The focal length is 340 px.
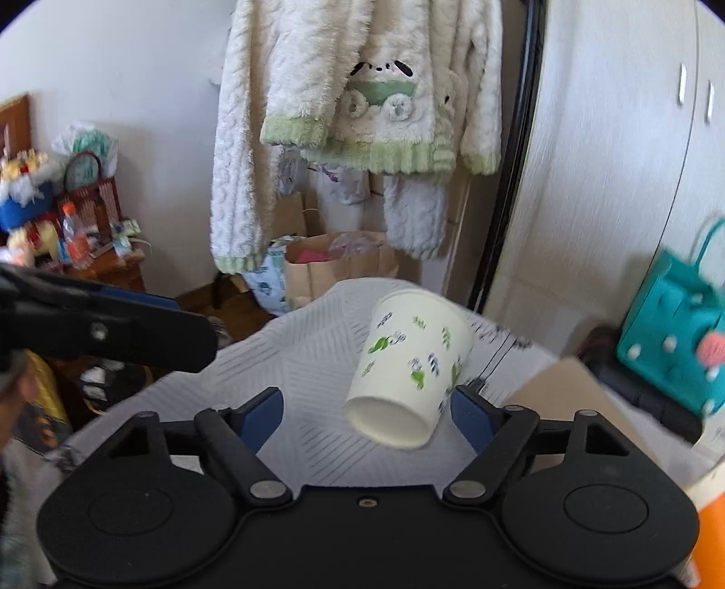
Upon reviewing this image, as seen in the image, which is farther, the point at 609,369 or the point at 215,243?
the point at 215,243

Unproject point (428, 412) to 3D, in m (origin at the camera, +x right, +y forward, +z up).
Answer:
(0.032, 0.169, -0.050)

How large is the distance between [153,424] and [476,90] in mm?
774

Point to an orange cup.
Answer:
[711,521]

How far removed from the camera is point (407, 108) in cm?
44.9

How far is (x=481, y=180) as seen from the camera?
89.3 centimetres

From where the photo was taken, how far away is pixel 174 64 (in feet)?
2.436

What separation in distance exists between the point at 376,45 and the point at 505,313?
2.295 feet

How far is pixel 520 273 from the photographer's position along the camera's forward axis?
765 mm

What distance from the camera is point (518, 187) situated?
0.679 m

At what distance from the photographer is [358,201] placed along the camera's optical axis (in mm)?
1130

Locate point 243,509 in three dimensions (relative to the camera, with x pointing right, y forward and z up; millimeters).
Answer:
(-22, 51, -35)

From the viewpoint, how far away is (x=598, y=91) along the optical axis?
0.449m

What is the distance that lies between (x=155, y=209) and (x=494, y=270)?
3.713 feet

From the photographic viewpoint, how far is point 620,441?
0.204 ft

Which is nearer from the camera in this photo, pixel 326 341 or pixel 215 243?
pixel 326 341

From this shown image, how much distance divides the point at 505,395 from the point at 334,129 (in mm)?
465

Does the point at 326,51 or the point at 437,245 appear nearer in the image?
the point at 326,51
